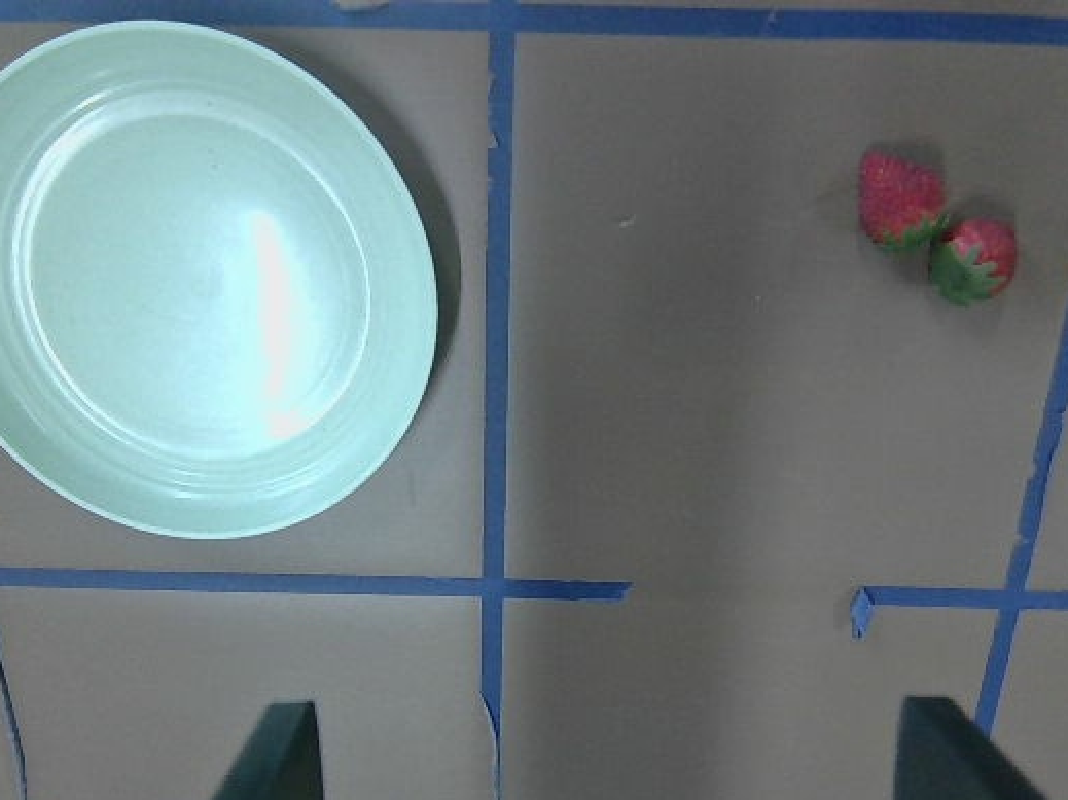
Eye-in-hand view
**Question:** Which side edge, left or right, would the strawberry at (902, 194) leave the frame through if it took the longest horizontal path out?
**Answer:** Left.

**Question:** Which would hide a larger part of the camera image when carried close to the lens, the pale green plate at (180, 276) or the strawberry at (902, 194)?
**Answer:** The pale green plate.

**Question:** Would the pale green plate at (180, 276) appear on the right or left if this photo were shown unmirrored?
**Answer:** Left.

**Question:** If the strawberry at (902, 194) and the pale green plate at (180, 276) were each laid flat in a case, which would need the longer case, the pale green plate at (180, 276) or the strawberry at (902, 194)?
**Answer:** The pale green plate.

